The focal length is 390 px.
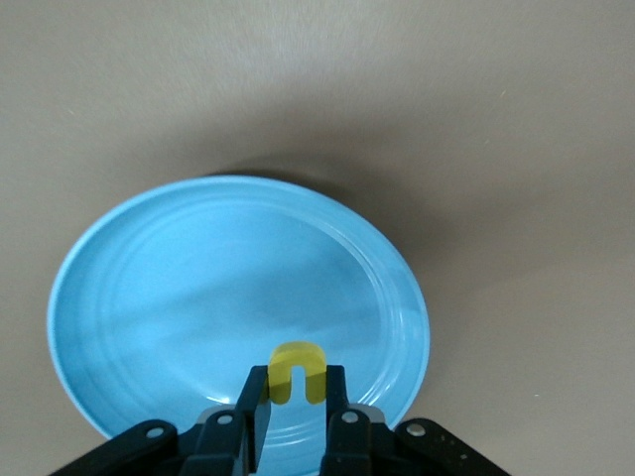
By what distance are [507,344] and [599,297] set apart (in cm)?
6.1

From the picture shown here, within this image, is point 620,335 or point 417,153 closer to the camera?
point 417,153

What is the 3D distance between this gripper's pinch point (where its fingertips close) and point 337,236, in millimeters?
76

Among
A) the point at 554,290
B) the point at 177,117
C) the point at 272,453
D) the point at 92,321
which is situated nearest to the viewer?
the point at 177,117

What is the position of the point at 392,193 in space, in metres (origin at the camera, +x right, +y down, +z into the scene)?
(0.037, -0.025, 0.200)

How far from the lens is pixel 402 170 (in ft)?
0.642

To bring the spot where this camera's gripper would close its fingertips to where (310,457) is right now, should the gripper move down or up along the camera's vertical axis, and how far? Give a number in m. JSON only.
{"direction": "down", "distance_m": 0.078}

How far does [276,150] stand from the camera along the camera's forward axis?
0.621 feet

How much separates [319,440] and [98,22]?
0.848 feet

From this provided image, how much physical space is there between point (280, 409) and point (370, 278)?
0.107m

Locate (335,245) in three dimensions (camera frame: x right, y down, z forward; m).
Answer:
(0.008, 0.002, 0.203)

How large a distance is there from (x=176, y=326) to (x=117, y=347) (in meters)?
0.035

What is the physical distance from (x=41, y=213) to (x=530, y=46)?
25.3 centimetres

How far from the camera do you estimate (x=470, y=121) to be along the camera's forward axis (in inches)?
7.41

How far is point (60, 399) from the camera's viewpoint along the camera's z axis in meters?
0.242

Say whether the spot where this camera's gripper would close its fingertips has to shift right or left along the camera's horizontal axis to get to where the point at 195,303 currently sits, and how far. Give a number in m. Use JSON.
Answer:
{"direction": "left", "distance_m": 0.059}

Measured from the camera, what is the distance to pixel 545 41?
176mm

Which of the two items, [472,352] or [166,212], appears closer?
[166,212]

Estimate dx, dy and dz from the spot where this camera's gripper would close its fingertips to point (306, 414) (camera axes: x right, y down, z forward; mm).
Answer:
(1, 48, 82)

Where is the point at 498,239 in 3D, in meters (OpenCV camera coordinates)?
(0.099, -0.002, 0.213)

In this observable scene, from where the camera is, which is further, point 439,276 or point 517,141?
point 439,276

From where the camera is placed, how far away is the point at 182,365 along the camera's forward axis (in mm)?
229

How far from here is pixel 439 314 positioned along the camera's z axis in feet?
0.754

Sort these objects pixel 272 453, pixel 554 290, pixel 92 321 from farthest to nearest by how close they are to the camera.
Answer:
pixel 272 453 > pixel 554 290 > pixel 92 321

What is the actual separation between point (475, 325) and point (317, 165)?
0.138 meters

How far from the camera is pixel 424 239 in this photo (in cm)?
21.1

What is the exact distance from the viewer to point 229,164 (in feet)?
0.625
